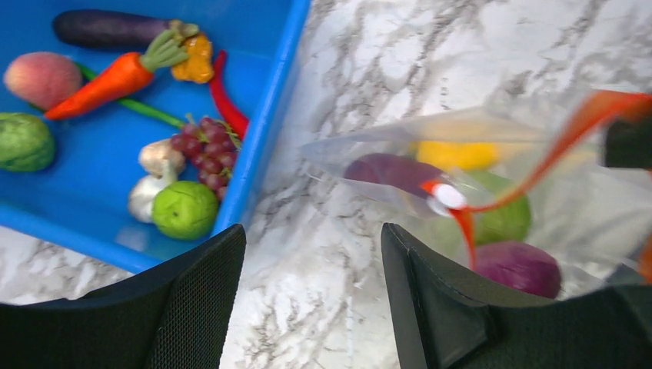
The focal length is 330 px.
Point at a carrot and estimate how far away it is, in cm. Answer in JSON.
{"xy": [128, 76], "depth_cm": 39.2}
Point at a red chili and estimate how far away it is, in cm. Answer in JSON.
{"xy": [234, 117], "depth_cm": 39.2}
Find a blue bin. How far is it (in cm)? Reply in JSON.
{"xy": [61, 194], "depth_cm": 42.0}
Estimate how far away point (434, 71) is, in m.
0.41
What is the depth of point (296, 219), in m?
0.39
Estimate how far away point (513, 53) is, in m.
0.40
